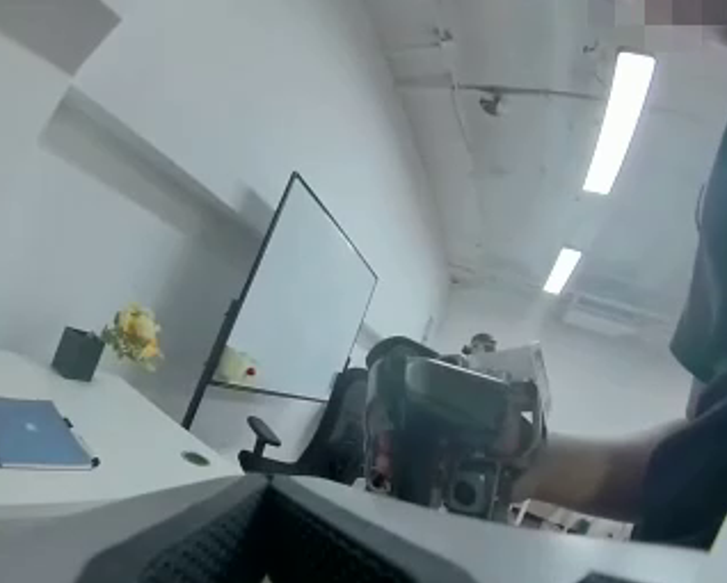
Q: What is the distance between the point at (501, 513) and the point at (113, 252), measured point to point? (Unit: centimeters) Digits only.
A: 119.9
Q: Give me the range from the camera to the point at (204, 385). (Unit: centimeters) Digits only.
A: 107.6
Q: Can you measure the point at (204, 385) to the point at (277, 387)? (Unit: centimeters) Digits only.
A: 48.9
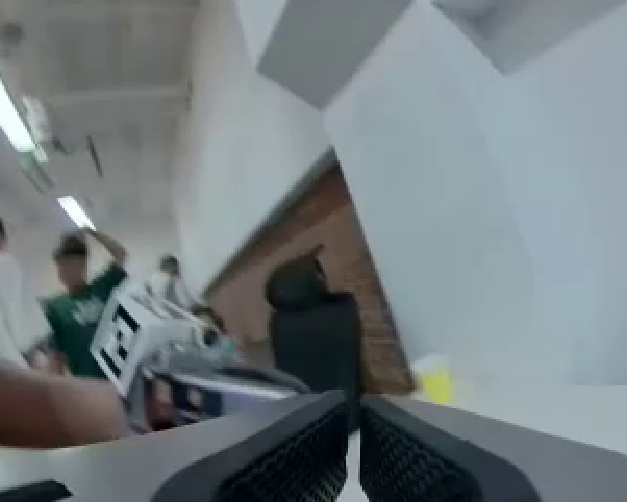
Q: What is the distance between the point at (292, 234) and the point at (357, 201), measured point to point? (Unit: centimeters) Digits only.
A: 85.6
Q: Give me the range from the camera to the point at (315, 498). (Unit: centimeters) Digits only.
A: 9.1
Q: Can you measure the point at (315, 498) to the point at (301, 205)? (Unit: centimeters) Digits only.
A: 138.0
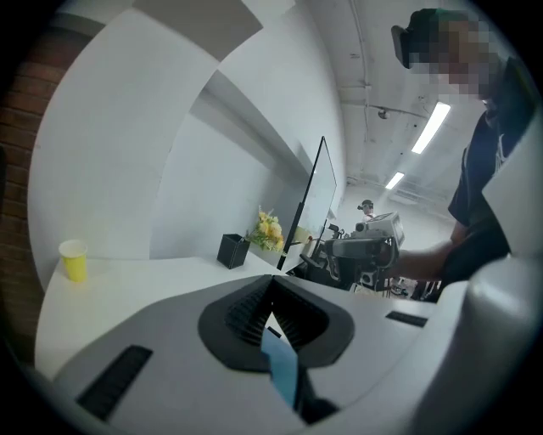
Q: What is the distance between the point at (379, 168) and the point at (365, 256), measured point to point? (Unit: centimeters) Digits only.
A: 462.0
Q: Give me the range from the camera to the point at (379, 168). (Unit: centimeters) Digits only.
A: 312.7
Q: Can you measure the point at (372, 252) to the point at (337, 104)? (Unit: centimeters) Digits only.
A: 239.5
